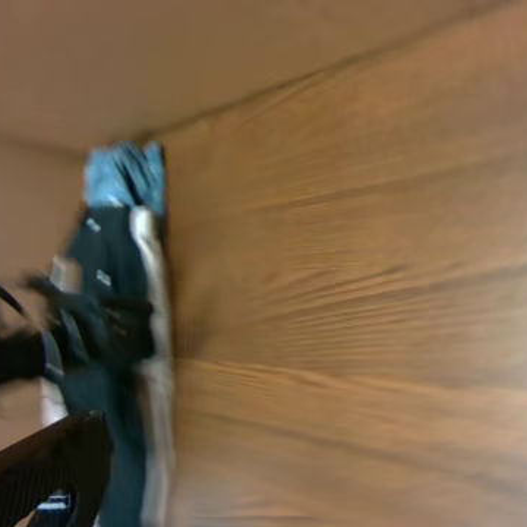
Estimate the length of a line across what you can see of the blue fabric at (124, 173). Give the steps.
True size ~ 10.5 cm
Opposite edges: (124, 142), (124, 205)
Apparent size = 205 - 142 = 63 px
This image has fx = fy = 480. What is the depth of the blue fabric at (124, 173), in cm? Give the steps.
Distance from the camera = focal length * true size / apparent size = 480 * 10.5 / 63 = 80.0 cm
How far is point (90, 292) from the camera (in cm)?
78.2
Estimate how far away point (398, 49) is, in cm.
53.2
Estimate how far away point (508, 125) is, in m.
0.45
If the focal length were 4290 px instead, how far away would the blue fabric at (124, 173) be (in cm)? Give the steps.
Distance from the camera = focal length * true size / apparent size = 4290 * 10.5 / 63 = 715.0 cm
